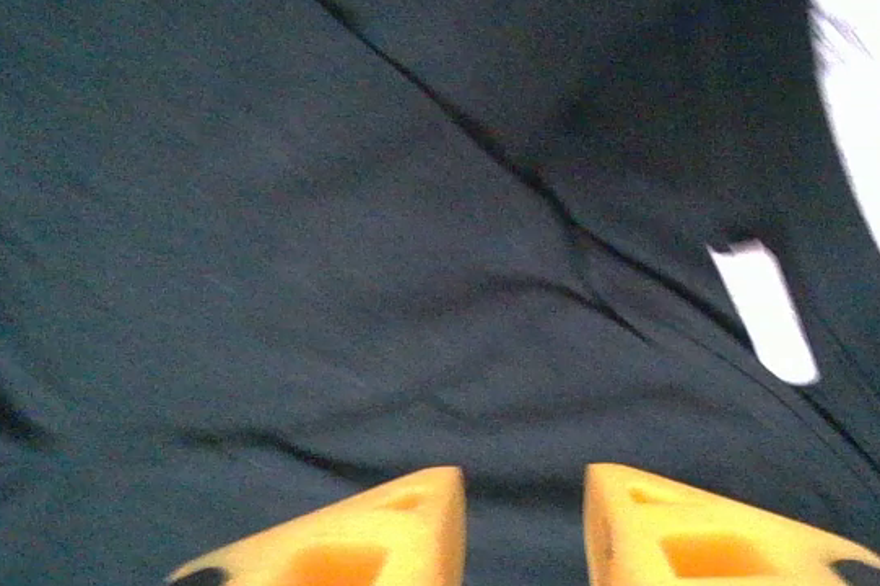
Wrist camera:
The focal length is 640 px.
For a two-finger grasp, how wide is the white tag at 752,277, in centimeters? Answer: Close to 1.3 cm.
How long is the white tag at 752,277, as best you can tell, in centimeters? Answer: Estimated 3.8 cm.
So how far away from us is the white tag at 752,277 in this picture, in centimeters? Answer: The white tag at 752,277 sits about 15.6 cm away.
